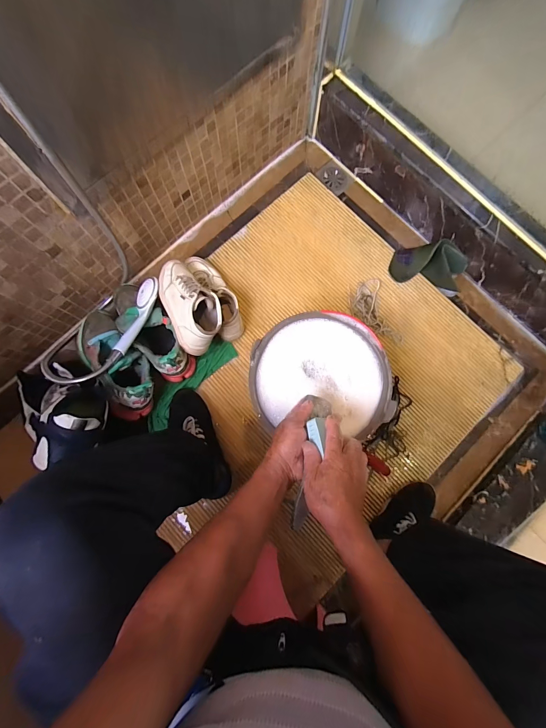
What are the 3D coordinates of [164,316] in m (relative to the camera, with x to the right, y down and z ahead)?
(-0.260, -0.114, 0.745)

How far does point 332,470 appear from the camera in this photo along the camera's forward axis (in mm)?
438

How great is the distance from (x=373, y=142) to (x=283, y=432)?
80.1 cm

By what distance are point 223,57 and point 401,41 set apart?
0.92 metres

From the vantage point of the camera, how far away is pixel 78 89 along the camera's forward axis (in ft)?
1.49

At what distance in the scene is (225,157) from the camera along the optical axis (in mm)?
793

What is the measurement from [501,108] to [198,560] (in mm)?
1539

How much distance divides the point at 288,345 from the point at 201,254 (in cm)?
46.1

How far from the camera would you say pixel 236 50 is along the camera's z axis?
0.58 m

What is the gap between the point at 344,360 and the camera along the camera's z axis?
649 millimetres

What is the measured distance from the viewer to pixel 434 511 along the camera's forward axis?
2.485 feet

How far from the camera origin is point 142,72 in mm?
495

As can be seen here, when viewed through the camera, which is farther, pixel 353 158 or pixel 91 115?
pixel 353 158

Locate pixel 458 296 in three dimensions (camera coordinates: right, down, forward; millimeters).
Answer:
(519, -188, 873)

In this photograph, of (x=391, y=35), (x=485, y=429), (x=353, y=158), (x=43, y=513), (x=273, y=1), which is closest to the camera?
(x=43, y=513)

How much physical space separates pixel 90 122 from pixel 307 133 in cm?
68.9

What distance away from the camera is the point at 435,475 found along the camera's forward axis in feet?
2.55

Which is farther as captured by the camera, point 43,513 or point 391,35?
point 391,35

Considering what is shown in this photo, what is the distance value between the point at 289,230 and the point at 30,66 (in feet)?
2.00

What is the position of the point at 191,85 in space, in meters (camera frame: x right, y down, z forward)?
(-0.149, -0.511, 0.571)

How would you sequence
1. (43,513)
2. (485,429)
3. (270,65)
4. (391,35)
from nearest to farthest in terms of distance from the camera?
(43,513) < (270,65) < (485,429) < (391,35)

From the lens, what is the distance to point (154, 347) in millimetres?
780

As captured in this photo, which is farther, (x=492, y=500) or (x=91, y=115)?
(x=492, y=500)
